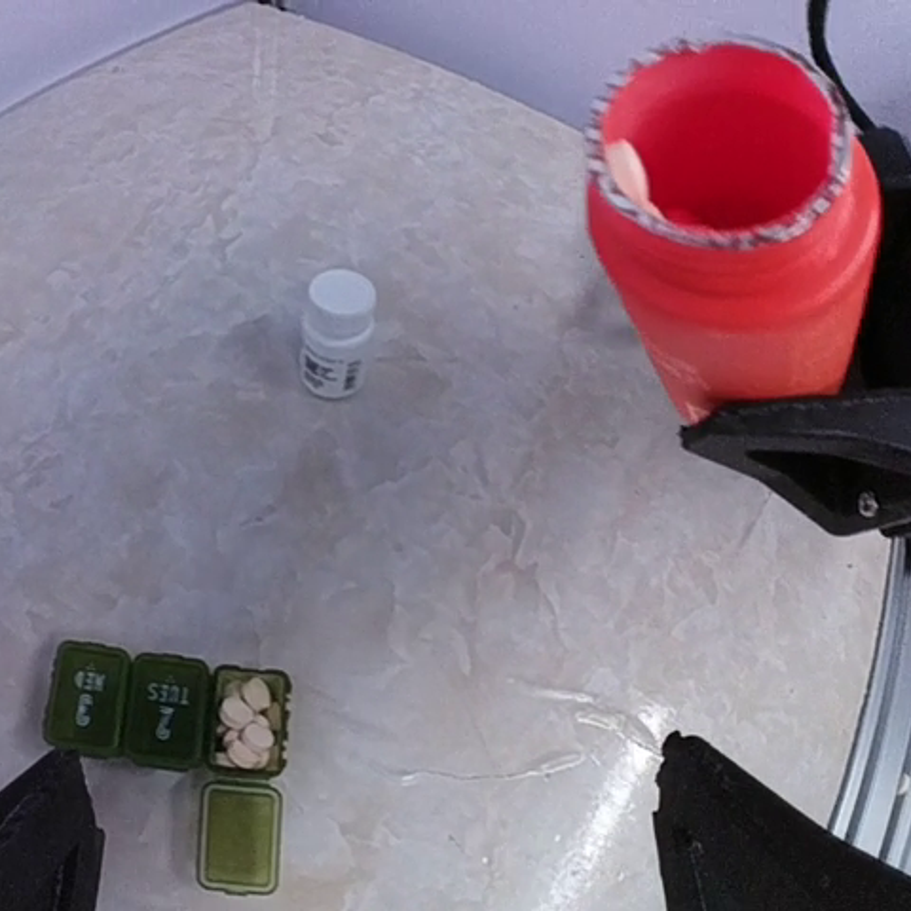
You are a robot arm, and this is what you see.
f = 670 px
Input: Sharing only one half of the picture, left or right, which half would mostly leave out the orange bottle at x=741, y=285?
Options: right | left
Output: left
Input: Which side of the white pill bottle at x=340, y=308 is the midpoint between the white pill bottle at x=340, y=308 and the orange bottle at x=741, y=285, left or right?
Options: left | right
Output: right
